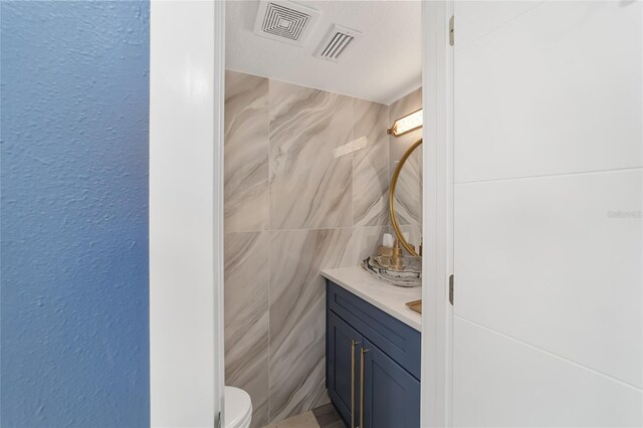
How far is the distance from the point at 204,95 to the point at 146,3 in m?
0.12

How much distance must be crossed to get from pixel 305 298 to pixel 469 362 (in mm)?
1054

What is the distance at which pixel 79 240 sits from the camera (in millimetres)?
256

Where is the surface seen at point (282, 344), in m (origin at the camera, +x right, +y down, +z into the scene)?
(-0.24, 0.81, 1.54)

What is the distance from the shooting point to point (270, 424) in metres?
1.51

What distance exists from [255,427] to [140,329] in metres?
1.67

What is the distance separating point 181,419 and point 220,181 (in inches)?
10.8

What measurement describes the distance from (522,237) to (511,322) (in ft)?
0.68

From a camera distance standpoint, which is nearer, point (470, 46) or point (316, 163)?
point (470, 46)

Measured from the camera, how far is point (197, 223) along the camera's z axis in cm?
28

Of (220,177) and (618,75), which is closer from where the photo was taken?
(220,177)

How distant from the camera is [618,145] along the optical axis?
1.46 feet

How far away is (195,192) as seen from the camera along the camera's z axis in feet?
0.91

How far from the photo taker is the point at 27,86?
236 mm

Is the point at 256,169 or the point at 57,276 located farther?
the point at 256,169

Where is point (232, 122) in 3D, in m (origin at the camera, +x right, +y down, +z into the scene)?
(-0.51, -0.53, 1.42)

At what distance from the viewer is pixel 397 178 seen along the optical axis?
1.74 m

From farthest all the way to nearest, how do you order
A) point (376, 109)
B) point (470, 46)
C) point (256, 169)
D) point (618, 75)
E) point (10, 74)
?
point (376, 109) > point (256, 169) > point (470, 46) > point (618, 75) > point (10, 74)

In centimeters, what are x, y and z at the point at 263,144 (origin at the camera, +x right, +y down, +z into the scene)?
(-35, -42, 150)

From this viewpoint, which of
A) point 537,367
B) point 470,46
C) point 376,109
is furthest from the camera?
point 376,109

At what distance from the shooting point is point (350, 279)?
1.46m

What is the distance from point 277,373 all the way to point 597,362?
1488 mm

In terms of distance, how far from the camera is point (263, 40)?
1180 millimetres
